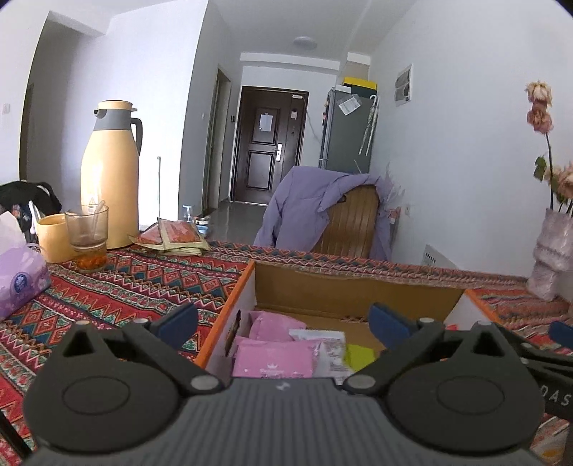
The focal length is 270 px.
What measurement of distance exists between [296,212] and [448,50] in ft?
4.655

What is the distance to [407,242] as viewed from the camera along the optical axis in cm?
173.4

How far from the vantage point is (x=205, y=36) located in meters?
2.176

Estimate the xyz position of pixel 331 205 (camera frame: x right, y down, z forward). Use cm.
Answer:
(19.9, -14.1, 110.3)

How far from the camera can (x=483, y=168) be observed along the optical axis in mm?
939

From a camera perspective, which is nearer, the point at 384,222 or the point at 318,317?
the point at 318,317

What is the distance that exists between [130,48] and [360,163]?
2.965 m

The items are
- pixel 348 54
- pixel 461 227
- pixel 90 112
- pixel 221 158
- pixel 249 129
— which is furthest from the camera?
pixel 249 129

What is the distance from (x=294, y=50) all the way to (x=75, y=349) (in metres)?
4.453

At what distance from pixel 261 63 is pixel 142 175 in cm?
288.2

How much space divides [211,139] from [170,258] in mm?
3360

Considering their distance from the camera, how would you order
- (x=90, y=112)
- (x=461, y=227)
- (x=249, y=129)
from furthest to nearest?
(x=249, y=129), (x=90, y=112), (x=461, y=227)

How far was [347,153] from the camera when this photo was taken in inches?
112.22

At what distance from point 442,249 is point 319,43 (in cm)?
328.3

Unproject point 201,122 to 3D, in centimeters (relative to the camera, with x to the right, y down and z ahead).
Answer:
(-95.4, -136.0, 279.6)

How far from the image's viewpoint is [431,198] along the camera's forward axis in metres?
1.440

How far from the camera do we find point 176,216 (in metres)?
2.613

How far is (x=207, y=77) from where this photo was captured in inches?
103.28

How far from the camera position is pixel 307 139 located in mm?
4376

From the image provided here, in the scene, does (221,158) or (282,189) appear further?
(221,158)

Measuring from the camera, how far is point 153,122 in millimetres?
2309

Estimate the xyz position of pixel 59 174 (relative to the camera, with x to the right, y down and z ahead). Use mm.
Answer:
(-2847, -828, 2425)

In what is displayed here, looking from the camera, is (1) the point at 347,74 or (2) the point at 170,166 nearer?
(2) the point at 170,166
